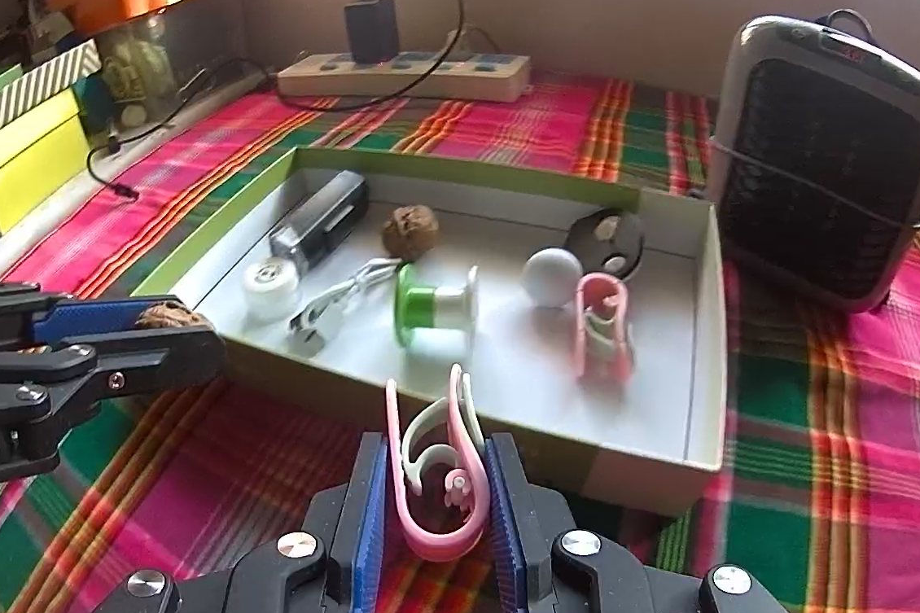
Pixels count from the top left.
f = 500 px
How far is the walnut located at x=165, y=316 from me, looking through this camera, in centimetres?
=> 14.4 centimetres.
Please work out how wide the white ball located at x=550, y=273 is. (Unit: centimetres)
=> 2.5 centimetres.
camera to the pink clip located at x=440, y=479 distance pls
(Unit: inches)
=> 4.5 inches.
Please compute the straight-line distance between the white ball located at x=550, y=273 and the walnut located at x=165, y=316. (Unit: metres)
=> 0.150 metres.
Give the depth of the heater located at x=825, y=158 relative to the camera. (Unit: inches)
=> 6.4 inches.
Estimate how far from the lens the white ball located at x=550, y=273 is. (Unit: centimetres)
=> 20.6 centimetres.
